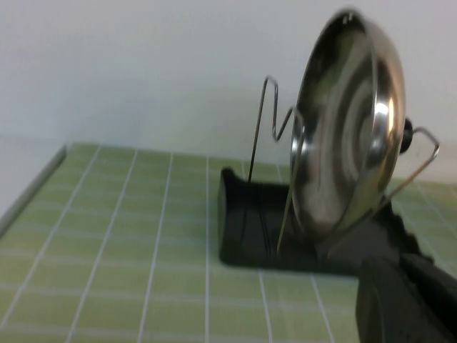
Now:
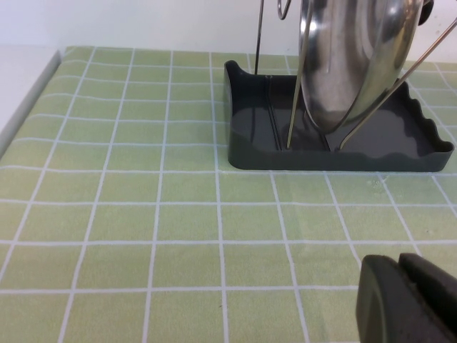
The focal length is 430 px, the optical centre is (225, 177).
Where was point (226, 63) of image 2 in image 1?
[222, 170]
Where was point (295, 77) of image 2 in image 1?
[286, 188]
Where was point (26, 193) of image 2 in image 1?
[18, 279]
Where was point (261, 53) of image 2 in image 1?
[255, 162]
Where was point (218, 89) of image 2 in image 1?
[213, 191]
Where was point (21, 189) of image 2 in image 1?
[13, 274]
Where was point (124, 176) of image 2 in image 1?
[116, 268]
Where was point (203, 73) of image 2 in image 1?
[200, 176]
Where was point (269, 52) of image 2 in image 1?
[263, 160]
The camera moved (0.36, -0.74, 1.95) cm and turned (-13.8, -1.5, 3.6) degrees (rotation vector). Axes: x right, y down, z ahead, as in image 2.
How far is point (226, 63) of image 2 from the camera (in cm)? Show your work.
In image 1: (222, 170)
Lens distortion: small
Without the rotation = (222, 170) rotated by (13.8, 1.5, -3.6) degrees = (230, 64)
Disparity in x = 230 - 226 = 4 px, too small to triangulate
Depth by eye ≈ 48.1 cm
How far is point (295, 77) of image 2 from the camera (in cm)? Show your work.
In image 1: (286, 188)
Lens distortion: small
Without the rotation = (286, 188) rotated by (13.8, 1.5, -3.6) degrees = (296, 78)
Disparity in x = 296 - 295 = 1 px, too small to triangulate
Depth by eye ≈ 49.4 cm
